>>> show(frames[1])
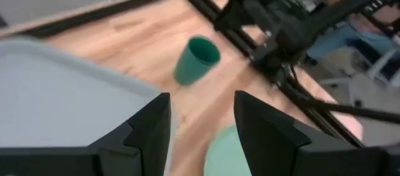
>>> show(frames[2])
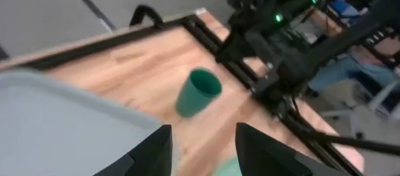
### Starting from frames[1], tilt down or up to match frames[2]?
up

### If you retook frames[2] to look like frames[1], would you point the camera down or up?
down

